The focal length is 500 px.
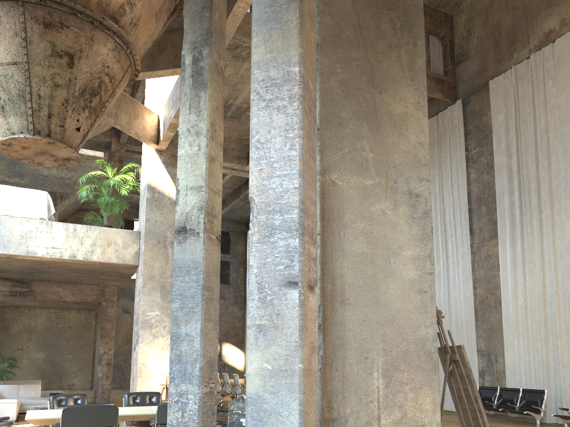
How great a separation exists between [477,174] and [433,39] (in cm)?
459

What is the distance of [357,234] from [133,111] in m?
7.29

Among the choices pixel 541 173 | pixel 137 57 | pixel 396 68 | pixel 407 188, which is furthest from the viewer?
pixel 541 173

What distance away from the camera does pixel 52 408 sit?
707cm

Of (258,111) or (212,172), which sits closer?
(258,111)

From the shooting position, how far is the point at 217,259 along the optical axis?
15.2ft

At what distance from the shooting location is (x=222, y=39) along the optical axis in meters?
5.25

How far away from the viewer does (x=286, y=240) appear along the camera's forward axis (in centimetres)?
276

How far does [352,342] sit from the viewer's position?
11.8 feet

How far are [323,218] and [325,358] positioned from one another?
1030 millimetres

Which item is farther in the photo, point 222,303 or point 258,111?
point 222,303

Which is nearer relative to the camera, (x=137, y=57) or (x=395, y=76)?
(x=395, y=76)

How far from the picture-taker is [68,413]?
548 centimetres

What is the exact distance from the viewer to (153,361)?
9426 millimetres

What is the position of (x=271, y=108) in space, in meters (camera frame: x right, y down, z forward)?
(-0.08, -0.60, 3.02)

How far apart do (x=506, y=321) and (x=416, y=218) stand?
9.20 meters

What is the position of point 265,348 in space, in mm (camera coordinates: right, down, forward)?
(-108, 721, 2630)

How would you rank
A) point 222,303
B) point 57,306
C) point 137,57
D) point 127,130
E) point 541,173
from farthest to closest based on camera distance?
point 222,303 → point 57,306 → point 541,173 → point 127,130 → point 137,57

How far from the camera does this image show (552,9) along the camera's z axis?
12.5 m

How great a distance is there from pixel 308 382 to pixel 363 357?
1.09 meters

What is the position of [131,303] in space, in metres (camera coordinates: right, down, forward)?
(-7.95, 4.65, 25.61)

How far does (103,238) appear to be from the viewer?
1005 centimetres

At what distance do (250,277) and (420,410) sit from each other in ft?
6.33
